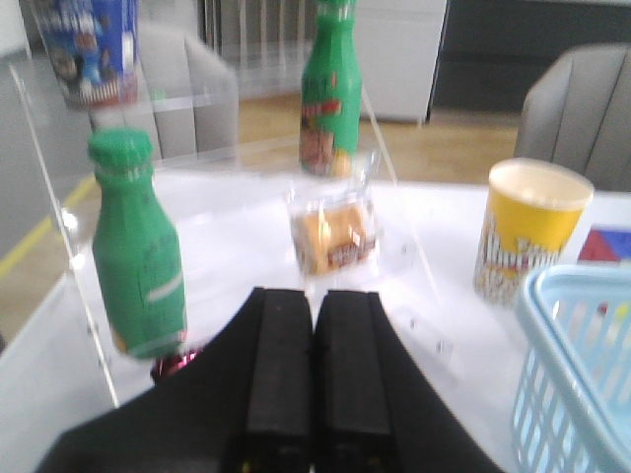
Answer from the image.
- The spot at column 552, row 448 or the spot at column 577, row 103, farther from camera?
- the spot at column 577, row 103
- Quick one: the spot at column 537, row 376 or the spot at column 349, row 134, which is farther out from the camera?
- the spot at column 349, row 134
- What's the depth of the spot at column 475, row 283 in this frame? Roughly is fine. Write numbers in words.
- six hundred eighty-eight millimetres
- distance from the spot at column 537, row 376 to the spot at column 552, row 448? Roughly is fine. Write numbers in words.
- fifty-five millimetres
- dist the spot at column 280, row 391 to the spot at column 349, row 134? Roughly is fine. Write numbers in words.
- four hundred sixty-one millimetres
